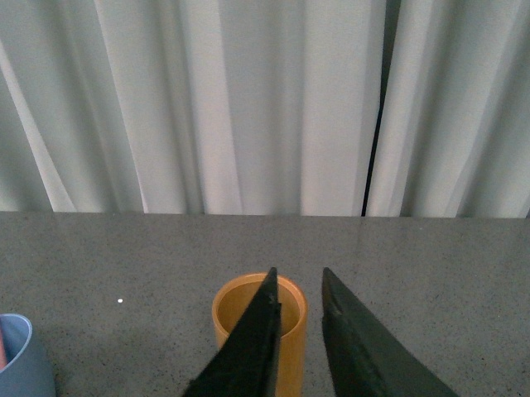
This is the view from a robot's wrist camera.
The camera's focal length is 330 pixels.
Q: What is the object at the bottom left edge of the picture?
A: It is a blue cup with something pink inside.
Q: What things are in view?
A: Orange cup, blue cup, gray table, white curtain, black gripper fingers
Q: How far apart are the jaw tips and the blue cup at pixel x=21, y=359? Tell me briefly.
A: My estimate: 0.303 meters.
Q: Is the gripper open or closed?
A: Open
